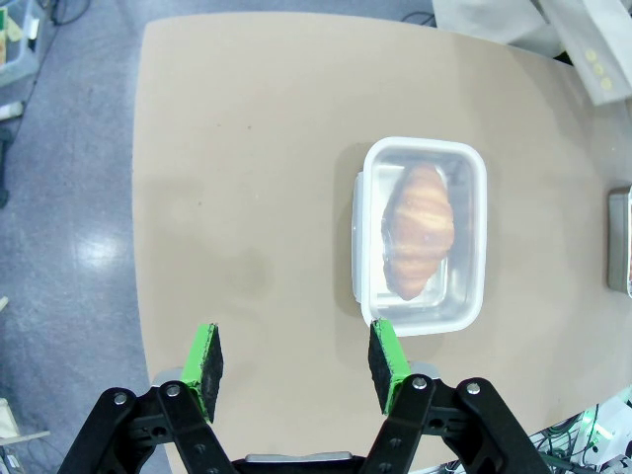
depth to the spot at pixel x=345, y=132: 37 cm
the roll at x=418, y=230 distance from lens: 38 cm
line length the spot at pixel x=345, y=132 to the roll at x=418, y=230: 13 cm
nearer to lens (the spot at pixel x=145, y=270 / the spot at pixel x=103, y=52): The spot at pixel x=145, y=270
